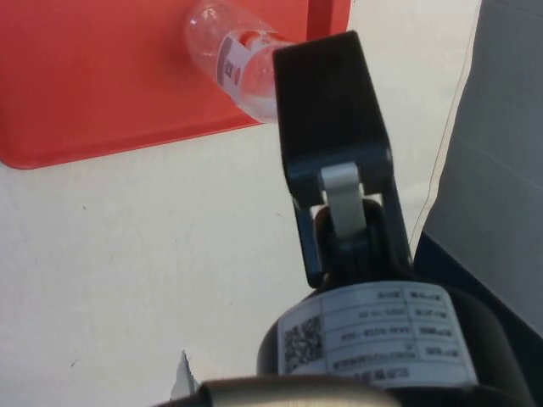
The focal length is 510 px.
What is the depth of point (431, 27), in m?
0.649
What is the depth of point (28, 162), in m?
0.509
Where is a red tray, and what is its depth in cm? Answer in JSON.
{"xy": [100, 80], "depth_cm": 50.7}
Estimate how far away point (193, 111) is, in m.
0.567
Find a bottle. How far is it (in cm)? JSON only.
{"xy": [231, 42], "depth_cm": 41.9}
